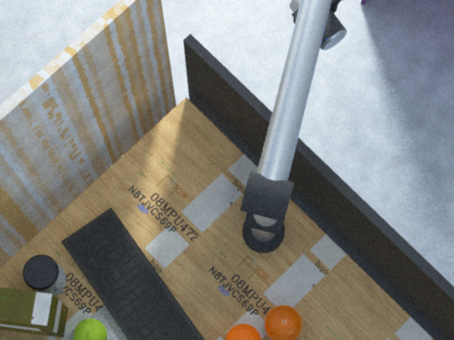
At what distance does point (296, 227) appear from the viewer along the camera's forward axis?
2314 millimetres

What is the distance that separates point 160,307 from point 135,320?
60mm

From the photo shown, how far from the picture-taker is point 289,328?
218.8cm

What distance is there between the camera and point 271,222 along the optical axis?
2.010 m

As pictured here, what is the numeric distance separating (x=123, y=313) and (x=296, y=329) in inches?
14.40

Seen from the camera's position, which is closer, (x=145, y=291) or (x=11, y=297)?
(x=11, y=297)

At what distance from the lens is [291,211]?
7.623ft

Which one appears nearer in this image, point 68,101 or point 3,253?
point 68,101

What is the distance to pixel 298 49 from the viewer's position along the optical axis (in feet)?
6.055

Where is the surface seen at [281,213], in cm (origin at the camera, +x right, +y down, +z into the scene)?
(9.0, 7.2, 175.3)

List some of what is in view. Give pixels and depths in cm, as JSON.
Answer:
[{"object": "keyboard", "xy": [128, 282], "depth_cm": 226.5}]

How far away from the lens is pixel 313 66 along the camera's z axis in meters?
1.848

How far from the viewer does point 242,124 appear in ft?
7.363

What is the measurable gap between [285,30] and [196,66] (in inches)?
44.20

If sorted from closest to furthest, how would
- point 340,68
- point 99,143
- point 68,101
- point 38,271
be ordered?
point 68,101 < point 38,271 < point 99,143 < point 340,68

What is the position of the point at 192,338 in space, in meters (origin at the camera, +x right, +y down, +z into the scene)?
(-0.072, 0.353, 2.235)

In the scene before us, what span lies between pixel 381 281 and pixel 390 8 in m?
1.231

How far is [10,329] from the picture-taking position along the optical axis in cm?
220.4
